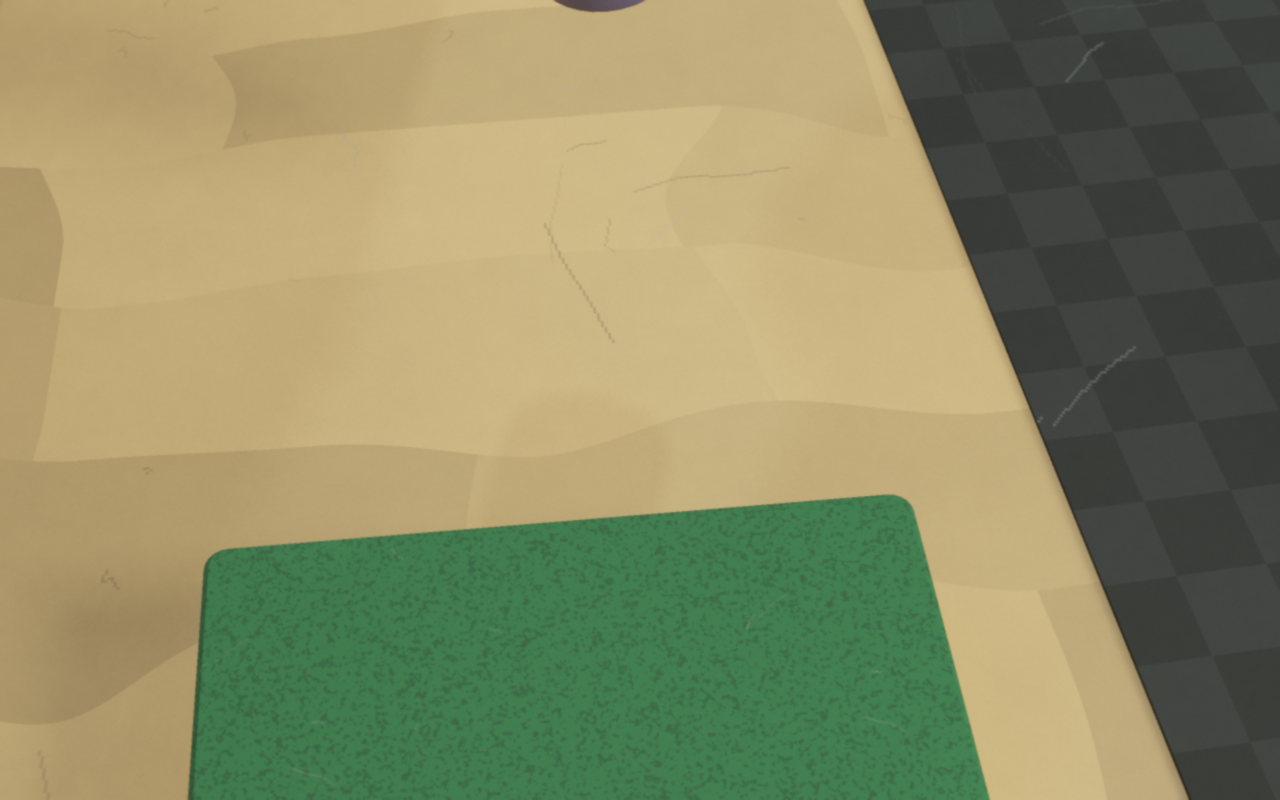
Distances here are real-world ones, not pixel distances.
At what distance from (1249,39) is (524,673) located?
255mm

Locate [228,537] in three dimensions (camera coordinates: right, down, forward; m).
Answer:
(-0.075, 0.025, 0.312)

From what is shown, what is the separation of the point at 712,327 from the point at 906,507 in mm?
82

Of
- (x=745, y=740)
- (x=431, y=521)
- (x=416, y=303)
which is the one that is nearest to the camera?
(x=745, y=740)

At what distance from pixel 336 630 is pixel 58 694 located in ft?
0.203

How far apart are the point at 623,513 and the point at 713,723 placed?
0.072 metres

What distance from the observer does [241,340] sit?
343 millimetres

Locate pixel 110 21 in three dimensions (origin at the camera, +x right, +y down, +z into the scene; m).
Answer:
(-0.127, -0.091, 0.410)

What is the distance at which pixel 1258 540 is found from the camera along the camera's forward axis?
12.26 inches

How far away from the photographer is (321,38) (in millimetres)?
406

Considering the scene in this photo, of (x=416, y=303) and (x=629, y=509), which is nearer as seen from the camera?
(x=629, y=509)

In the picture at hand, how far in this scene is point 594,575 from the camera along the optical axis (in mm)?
268

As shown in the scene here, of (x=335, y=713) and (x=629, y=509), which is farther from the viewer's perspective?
(x=629, y=509)

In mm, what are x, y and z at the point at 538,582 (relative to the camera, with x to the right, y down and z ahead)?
(-16, 28, 267)

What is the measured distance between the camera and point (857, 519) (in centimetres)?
27.5

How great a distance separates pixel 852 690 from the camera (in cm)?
25.5

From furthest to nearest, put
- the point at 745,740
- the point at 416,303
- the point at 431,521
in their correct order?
the point at 416,303 > the point at 431,521 > the point at 745,740

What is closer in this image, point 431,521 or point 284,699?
point 284,699

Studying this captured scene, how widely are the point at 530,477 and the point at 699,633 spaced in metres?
0.070

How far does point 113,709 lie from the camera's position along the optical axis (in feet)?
0.946

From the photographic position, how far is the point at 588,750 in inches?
9.75

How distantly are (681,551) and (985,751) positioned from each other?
0.207 feet

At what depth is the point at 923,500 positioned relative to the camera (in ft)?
1.044
